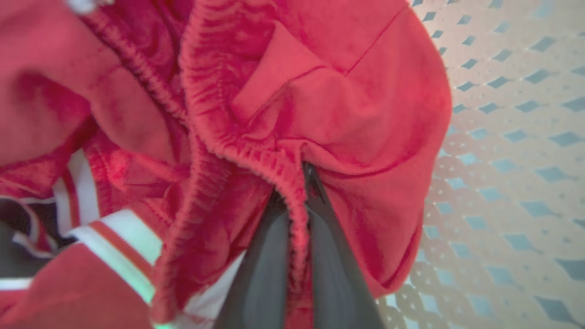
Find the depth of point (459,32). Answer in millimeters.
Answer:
About 114 millimeters.
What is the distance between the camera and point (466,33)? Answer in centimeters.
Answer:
About 11.1 centimeters.
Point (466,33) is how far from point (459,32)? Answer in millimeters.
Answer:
About 4 millimeters.
